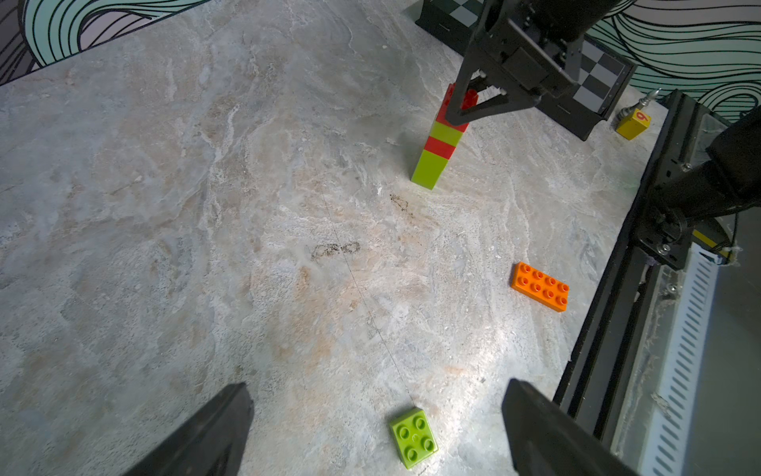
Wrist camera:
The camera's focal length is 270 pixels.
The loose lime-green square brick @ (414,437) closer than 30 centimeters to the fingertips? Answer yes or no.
yes
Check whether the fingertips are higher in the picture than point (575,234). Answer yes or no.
no
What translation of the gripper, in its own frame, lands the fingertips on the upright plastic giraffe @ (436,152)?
69 millimeters right, 36 millimeters up and 249 millimeters forward
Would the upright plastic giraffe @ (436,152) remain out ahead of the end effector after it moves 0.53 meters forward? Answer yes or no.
no
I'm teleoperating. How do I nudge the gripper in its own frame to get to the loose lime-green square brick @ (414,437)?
35 millimeters right, 170 millimeters down and 80 millimeters forward
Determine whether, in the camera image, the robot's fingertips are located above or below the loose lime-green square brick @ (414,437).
above
